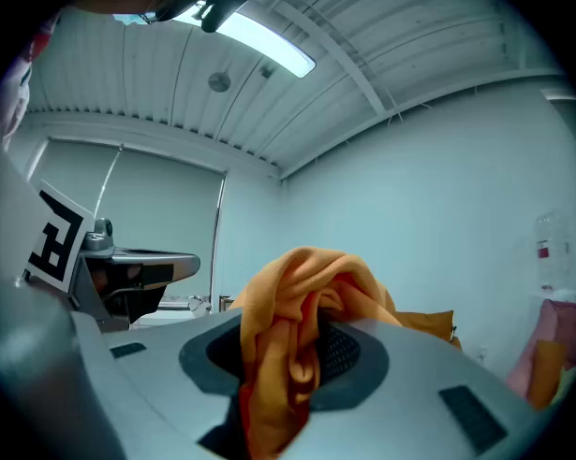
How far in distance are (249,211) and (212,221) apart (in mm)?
550

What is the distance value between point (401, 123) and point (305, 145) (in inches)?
49.45

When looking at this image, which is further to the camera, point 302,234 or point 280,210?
point 280,210

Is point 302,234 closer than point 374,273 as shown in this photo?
No

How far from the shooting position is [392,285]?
101.0cm

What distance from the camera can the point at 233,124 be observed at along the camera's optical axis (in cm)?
150.9

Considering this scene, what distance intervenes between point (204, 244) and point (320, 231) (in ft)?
5.08

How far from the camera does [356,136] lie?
1.49 m

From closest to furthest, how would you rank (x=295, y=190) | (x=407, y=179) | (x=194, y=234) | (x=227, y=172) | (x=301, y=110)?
(x=407, y=179)
(x=301, y=110)
(x=194, y=234)
(x=227, y=172)
(x=295, y=190)

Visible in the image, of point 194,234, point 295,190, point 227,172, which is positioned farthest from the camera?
point 295,190

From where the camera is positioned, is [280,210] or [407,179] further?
[280,210]

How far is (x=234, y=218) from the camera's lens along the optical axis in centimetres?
186.1

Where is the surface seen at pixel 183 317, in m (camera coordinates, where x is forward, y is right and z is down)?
(1.186, -1.151, 0.954)

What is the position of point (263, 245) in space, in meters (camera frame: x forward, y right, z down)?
(2.087, -0.365, 0.231)

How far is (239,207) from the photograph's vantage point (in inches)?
75.76

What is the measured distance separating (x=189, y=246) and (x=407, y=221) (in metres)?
2.42

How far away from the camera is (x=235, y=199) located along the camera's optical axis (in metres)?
1.90

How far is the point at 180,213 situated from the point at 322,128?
7.060ft

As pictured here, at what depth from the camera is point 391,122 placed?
3.744 feet

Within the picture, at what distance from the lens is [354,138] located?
1.51 m

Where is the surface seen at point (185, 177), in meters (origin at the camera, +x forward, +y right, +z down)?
(1.661, -1.420, -0.743)

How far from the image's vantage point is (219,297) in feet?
4.81

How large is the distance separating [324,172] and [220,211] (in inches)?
59.43
